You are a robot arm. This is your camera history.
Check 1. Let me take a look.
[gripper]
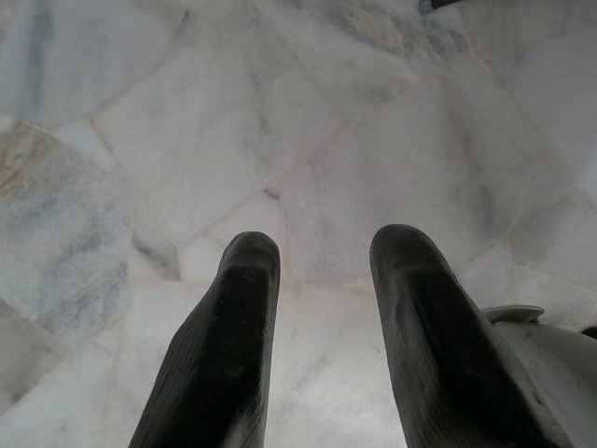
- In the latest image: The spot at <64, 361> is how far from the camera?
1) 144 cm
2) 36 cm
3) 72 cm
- 3
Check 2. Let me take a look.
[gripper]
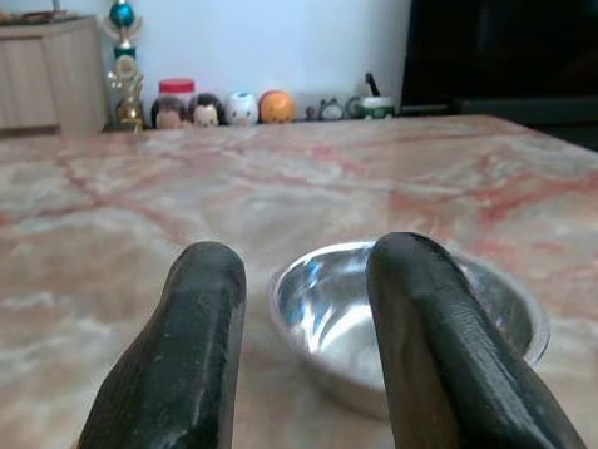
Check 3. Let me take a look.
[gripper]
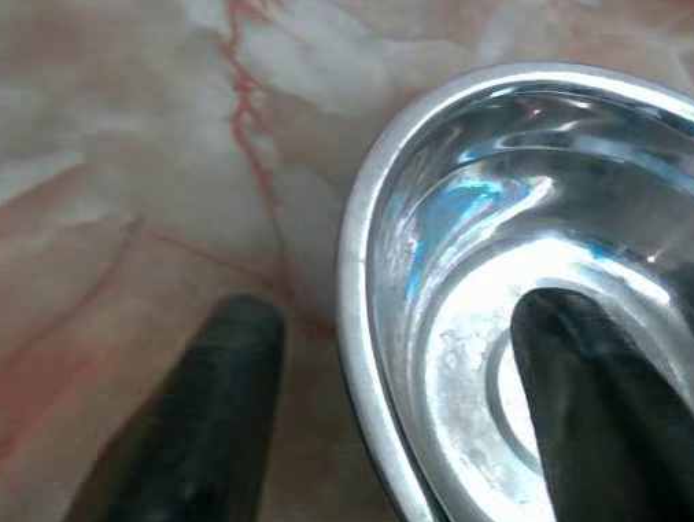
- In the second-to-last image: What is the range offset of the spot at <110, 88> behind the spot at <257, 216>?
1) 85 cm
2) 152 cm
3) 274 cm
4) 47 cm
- 1
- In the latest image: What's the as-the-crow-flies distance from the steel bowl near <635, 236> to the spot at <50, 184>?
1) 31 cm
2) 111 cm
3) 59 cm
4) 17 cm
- 4
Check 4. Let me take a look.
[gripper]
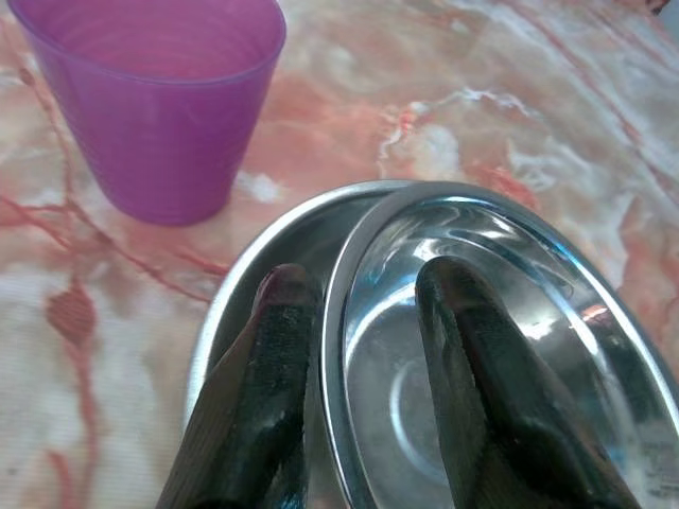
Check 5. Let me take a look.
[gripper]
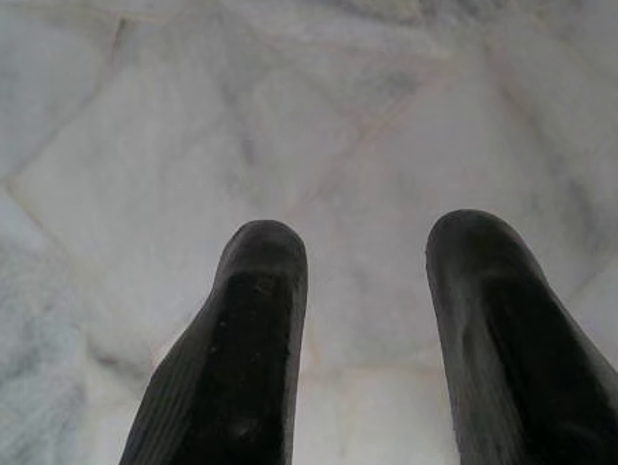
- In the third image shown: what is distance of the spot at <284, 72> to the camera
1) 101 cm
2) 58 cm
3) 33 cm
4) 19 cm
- 4
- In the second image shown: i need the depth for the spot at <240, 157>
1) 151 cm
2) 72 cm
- 2
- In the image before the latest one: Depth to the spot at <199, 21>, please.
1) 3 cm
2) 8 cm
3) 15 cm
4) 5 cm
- 3
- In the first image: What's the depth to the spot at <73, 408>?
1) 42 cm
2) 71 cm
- 2
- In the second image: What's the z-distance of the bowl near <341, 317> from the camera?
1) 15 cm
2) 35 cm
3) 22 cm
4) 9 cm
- 2
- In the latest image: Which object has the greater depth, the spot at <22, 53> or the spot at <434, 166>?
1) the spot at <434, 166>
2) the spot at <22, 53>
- 2
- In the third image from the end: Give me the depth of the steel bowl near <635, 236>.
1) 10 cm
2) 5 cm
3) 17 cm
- 3
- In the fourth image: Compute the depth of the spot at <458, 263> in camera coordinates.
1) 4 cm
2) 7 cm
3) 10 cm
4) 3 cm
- 3
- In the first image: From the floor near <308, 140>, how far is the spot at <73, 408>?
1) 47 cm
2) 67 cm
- 2
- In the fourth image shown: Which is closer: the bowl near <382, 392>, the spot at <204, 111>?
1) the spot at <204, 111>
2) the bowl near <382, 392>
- 1
